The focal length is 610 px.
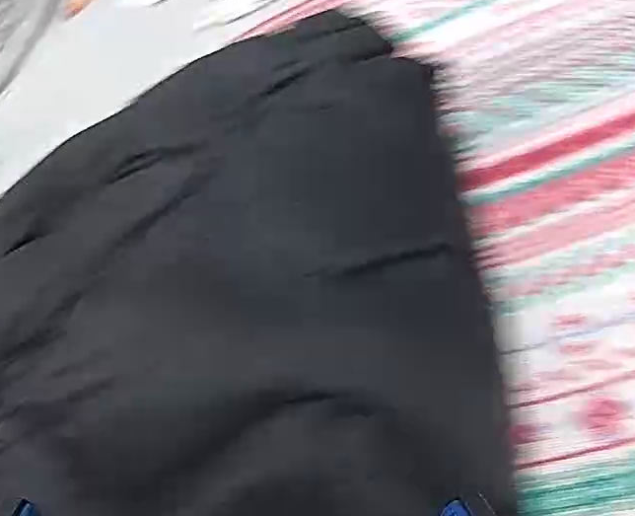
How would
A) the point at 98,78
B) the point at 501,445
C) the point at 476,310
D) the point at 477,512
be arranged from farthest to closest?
the point at 98,78 → the point at 476,310 → the point at 501,445 → the point at 477,512

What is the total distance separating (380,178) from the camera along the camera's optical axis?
0.201 meters

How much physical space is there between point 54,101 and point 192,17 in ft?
0.871

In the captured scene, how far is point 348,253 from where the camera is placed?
18.2 centimetres

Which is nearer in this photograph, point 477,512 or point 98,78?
point 477,512

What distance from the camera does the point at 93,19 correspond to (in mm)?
1116

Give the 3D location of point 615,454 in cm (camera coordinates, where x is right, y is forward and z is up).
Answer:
(8.8, 15.6, -5.3)

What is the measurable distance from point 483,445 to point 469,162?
0.152 meters

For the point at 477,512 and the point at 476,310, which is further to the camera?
the point at 476,310

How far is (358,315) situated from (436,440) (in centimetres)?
4.1

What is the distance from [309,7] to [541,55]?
270mm

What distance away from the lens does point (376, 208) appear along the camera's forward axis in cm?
19.4

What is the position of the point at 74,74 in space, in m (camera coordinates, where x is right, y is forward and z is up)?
(-0.364, 0.862, 0.294)

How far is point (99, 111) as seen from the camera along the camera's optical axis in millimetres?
634

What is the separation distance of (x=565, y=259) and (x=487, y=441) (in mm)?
85

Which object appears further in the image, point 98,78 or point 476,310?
point 98,78

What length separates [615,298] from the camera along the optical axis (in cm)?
18.5

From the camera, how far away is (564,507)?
0.504ft

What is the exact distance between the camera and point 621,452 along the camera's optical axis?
0.508ft

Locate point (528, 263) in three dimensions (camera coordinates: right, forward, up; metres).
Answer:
(0.077, 0.213, -0.001)

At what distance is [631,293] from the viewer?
0.182m

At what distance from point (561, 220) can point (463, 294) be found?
2.64 inches

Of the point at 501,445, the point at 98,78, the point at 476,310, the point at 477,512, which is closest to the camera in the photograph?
the point at 477,512
